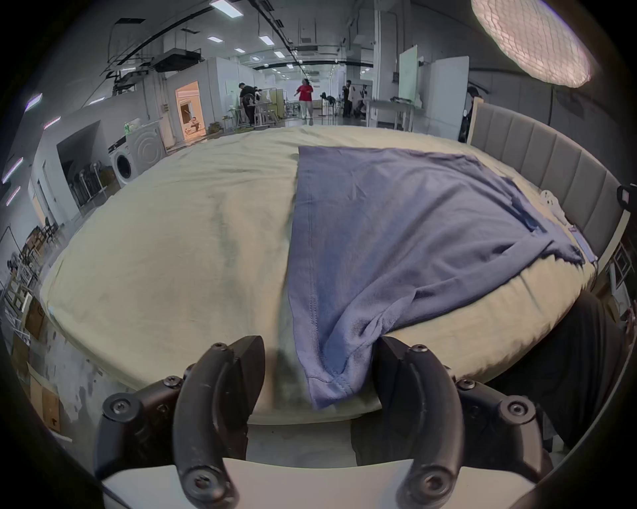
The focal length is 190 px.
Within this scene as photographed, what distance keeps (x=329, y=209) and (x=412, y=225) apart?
9.7 centimetres

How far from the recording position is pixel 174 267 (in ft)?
0.532

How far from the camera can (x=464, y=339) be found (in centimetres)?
10.5

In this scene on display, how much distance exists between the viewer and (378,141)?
21.94 inches

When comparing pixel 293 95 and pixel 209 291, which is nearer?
pixel 209 291

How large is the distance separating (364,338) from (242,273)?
112mm

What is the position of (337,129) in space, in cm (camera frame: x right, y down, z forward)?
(8.3, -57.2, 73.2)

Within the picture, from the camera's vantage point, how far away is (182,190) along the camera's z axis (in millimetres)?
313

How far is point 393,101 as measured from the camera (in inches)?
90.78

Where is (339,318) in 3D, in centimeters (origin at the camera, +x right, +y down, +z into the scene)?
(1.4, 4.1, 11.7)

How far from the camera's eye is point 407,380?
0.065 m

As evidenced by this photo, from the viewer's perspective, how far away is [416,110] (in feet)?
9.316

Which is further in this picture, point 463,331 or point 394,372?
point 463,331

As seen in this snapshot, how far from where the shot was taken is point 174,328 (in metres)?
0.116

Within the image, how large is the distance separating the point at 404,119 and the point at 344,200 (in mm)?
4413

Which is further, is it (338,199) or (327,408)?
(338,199)

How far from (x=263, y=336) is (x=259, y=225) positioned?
12.8 centimetres

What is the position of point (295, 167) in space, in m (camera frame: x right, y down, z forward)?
(-0.046, -0.171, 0.338)

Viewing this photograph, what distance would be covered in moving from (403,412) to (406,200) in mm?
245

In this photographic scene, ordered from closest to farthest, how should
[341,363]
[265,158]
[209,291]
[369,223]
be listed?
1. [341,363]
2. [209,291]
3. [369,223]
4. [265,158]

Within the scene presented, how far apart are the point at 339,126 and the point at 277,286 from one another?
0.955m

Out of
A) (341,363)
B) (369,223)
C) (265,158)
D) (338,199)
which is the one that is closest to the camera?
(341,363)

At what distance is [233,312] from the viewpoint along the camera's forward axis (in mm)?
129
